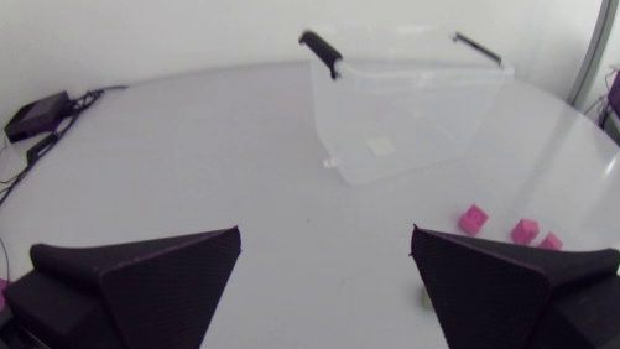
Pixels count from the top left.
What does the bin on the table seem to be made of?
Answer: The bin seems to be made of clear plastic.
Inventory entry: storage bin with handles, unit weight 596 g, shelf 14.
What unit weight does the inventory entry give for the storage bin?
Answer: The entry gives a unit weight of 596 g.
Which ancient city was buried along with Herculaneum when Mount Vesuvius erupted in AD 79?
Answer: Pompeii was buried along with Herculaneum in that eruption.
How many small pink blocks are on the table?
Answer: There are three small pink blocks on the table.
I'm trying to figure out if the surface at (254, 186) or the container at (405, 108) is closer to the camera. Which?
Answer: container at (405, 108)
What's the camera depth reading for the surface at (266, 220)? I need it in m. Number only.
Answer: 0.348
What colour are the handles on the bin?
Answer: They are black.
